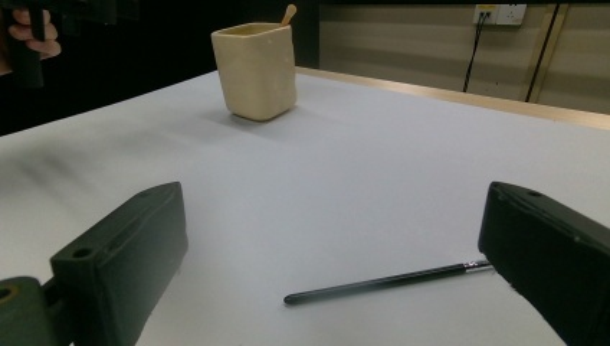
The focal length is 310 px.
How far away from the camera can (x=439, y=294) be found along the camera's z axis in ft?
0.612

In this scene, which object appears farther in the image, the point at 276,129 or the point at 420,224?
the point at 276,129

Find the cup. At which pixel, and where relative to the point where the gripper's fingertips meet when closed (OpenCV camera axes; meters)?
[255,69], offset (-0.068, -0.129, 0.263)

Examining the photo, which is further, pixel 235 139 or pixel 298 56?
pixel 298 56

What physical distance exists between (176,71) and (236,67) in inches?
24.47

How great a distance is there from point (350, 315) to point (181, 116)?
0.391m

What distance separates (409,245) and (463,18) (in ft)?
4.599

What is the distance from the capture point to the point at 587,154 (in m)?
0.295

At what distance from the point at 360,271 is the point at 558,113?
0.401 meters

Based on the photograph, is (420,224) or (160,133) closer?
(420,224)

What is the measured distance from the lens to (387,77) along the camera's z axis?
63.63 inches

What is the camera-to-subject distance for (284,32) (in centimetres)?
38.5

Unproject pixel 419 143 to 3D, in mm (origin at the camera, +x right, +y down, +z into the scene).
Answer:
(125, -31, 340)

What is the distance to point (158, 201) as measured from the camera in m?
0.072

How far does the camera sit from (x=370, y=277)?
20.1cm

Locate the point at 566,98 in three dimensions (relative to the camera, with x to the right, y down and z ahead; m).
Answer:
(1.030, -0.288, 1.220)

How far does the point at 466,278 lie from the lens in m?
0.194

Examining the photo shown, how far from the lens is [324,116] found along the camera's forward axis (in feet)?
1.385
